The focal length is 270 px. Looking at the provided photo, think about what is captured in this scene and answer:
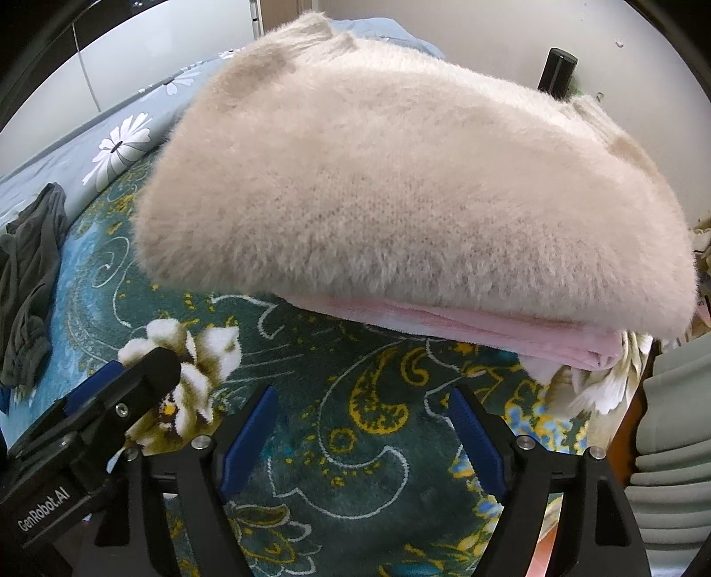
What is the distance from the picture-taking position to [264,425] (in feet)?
0.30

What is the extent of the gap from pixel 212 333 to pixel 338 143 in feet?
0.58

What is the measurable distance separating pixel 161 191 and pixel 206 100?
55mm

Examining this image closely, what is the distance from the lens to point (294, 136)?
0.270ft

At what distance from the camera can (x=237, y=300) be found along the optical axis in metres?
0.21

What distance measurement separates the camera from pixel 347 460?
0.16m

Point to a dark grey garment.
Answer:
(27, 275)

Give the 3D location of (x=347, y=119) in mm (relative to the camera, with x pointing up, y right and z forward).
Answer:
(73, -4, 85)

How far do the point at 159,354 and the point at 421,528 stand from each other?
186 millimetres

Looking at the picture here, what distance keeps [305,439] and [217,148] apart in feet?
0.56

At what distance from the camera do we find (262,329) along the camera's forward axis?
19.7 cm

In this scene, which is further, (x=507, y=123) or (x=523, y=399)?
(x=523, y=399)

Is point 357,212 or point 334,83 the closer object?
point 357,212

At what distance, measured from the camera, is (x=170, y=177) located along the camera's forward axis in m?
0.08

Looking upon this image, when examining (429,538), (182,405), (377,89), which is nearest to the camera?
(377,89)

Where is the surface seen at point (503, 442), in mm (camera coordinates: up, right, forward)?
(-41, 46, 71)

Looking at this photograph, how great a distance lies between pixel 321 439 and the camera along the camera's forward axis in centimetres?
16.4

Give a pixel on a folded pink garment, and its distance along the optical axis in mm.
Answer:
[489, 329], 165 mm

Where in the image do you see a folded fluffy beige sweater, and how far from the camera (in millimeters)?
(413, 187), 74 millimeters

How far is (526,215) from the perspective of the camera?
7.2 centimetres
